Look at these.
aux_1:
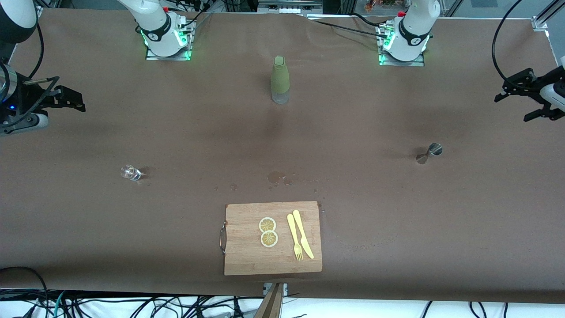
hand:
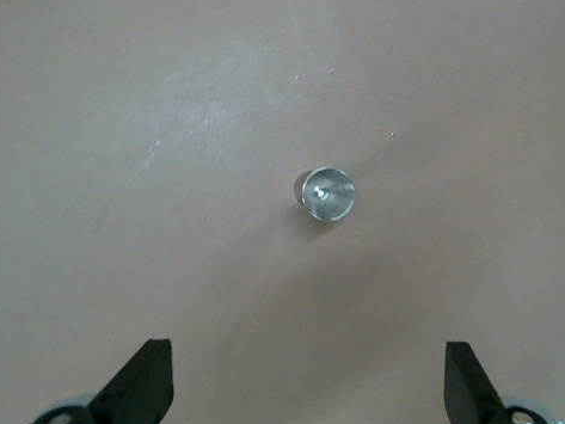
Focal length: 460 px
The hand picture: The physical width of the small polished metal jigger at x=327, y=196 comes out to 5.0 cm.
